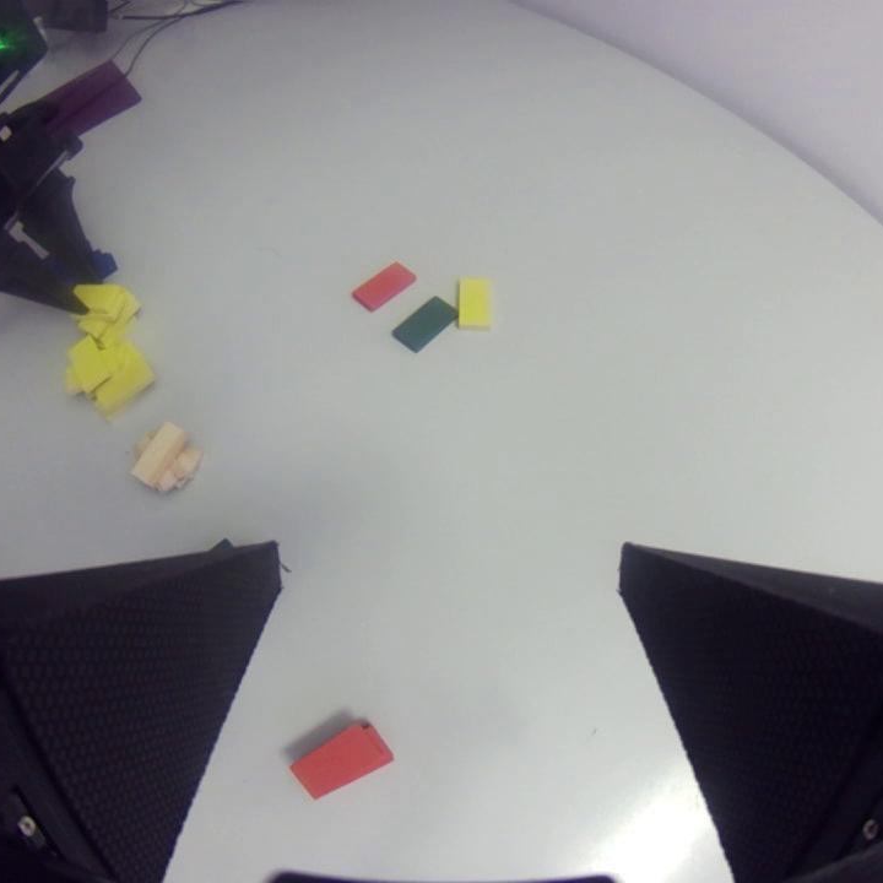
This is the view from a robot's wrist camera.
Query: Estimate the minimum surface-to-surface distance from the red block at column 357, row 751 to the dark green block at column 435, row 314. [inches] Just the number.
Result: 9
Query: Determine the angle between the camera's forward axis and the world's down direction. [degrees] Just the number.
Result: 27
